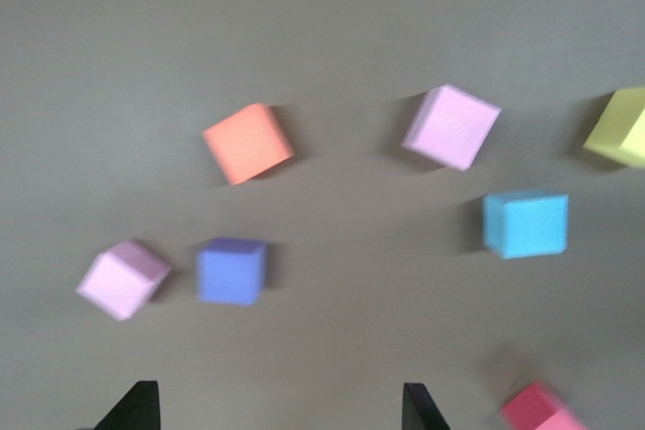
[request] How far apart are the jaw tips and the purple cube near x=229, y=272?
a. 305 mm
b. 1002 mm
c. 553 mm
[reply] a
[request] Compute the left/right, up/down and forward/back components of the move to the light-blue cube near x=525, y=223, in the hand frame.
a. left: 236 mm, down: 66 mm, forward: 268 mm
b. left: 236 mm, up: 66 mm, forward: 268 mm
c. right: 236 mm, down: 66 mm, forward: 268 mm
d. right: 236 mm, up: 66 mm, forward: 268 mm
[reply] d
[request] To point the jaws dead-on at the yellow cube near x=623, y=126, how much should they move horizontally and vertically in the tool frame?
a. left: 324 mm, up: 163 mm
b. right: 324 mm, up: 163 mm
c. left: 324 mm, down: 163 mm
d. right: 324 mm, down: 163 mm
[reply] b
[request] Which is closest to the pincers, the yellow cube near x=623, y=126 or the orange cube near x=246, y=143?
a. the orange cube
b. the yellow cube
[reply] a
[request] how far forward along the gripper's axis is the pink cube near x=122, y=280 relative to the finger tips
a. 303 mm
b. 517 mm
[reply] a
